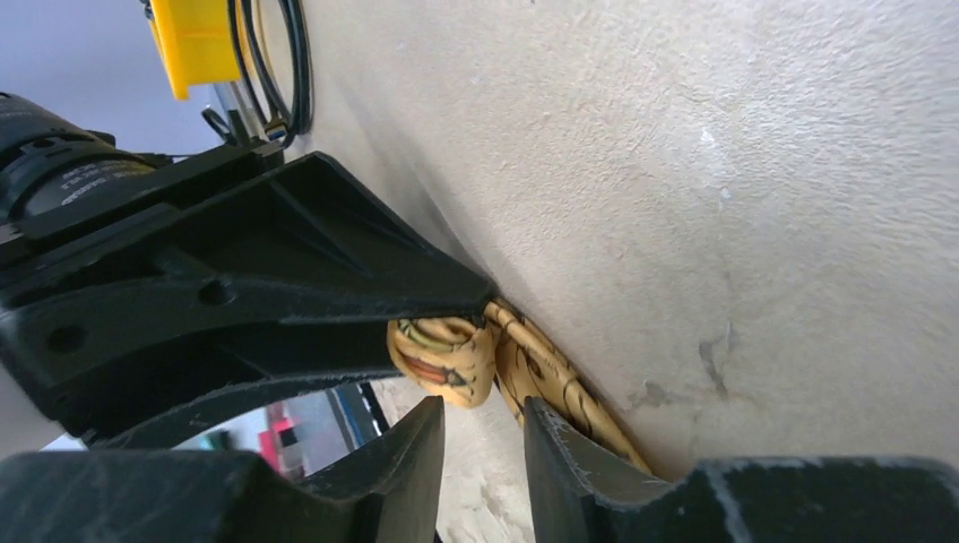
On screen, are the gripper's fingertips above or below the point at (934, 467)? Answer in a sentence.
In the picture, the gripper's fingertips are above the point at (934, 467).
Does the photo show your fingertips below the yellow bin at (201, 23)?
Yes.
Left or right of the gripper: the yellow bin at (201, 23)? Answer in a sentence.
To reach the yellow bin at (201, 23), the hand has to go left.
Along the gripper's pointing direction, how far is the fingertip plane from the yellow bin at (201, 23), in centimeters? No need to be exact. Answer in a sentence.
To be level with the yellow bin at (201, 23), the gripper must still advance 36 centimeters.
